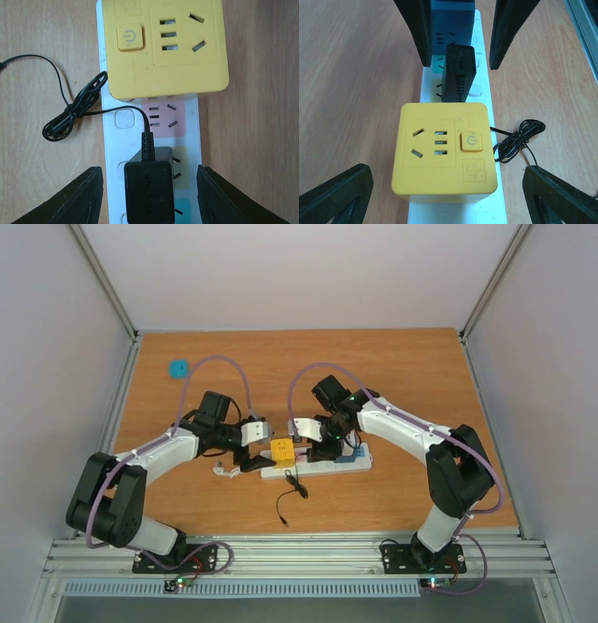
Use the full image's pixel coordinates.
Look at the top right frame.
Input: Which one's further back, the plug @ x=458, y=72 or the yellow cube @ x=445, y=154? Reply in plain English.
Output: In this photo, of the plug @ x=458, y=72 and the yellow cube @ x=445, y=154, the more distant one is the plug.
Input: What's the distance to the point at x=475, y=117 from the camera position? I need it in centimeters. Reply in plain English.
Output: The point at x=475, y=117 has a depth from the camera of 12.0 cm.
Input: How much greater is the camera distance to the point at x=317, y=138 than to the point at x=409, y=115? I need it in centimeters. Reply in plain English.
Output: Relative to the point at x=409, y=115, the point at x=317, y=138 is further back by 8.8 cm.
Input: quick check: the point at x=315, y=201 or the point at x=396, y=185 closer to cam? Reply in plain English.
Output: Weighing the point at x=315, y=201 against the point at x=396, y=185 for camera distance, the nearer is the point at x=315, y=201.
Input: Where along the depth axis is the point at x=322, y=41, counting from the camera? I need it in centimeters. Reply in plain English.
Output: The camera depth at the point at x=322, y=41 is 29.1 cm.
